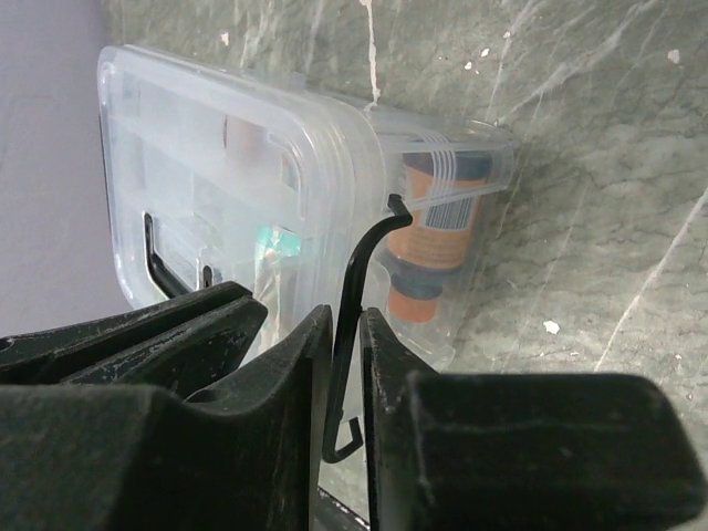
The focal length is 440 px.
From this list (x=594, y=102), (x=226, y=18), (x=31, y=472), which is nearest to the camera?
(x=31, y=472)

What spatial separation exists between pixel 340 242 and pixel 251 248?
0.048m

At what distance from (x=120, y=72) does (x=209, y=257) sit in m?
0.126

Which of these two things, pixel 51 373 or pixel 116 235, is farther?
pixel 116 235

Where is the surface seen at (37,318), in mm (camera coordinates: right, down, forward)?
(-456, 78, 603)

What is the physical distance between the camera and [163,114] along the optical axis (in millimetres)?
212

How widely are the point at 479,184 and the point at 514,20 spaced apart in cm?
8.0

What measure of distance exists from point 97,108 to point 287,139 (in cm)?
63.0

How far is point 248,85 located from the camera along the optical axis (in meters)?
0.162

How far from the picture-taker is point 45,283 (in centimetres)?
60.5

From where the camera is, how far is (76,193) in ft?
2.030

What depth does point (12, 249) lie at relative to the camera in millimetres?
576

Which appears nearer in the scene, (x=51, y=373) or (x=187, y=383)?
(x=51, y=373)

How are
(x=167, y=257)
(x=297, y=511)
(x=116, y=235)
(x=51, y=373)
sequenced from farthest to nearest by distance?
(x=116, y=235) > (x=167, y=257) > (x=51, y=373) > (x=297, y=511)

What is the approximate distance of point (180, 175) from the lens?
0.211 metres

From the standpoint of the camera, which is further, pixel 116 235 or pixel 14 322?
pixel 14 322

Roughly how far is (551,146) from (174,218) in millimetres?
191

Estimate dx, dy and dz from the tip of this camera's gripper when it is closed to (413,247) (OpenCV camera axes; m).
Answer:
(0.030, -0.025, 0.078)

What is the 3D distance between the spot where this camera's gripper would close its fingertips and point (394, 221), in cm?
3.5

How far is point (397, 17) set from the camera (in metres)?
0.256

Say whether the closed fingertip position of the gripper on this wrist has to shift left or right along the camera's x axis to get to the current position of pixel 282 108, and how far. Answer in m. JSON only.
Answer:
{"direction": "left", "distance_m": 0.023}

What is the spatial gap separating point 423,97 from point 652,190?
0.131m

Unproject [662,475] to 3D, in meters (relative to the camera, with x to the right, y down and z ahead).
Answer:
(0.021, 0.015, 0.030)

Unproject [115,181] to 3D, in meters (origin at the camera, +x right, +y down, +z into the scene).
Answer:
(-0.163, -0.053, 0.285)

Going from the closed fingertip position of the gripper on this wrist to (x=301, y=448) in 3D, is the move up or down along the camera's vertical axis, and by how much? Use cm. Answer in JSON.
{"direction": "down", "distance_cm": 1.9}

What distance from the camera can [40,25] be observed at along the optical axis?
57.2 cm

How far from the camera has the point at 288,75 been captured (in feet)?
1.109
